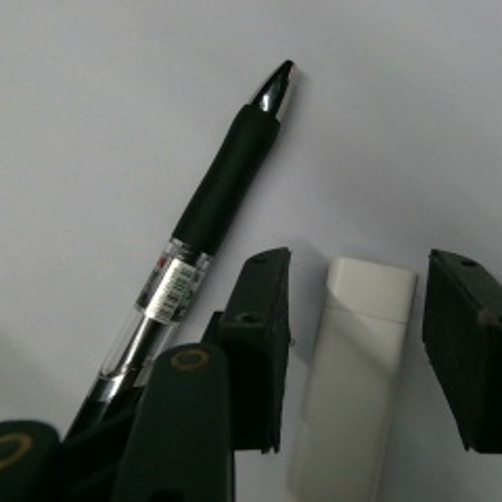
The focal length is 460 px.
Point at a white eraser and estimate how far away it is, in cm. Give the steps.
Location: (352, 367)
Endpoints: (309, 376), (393, 393)
Span in pixels = √((393 - 309)² + (393 - 376)²) = 86 px
Real span ≈ 1.8 cm
Depth = focal length × real span / span in pixels = 460 × 1.8 / 86 = 9.6 cm
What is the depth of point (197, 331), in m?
0.12
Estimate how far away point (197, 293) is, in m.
0.12
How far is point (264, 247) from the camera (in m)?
0.12
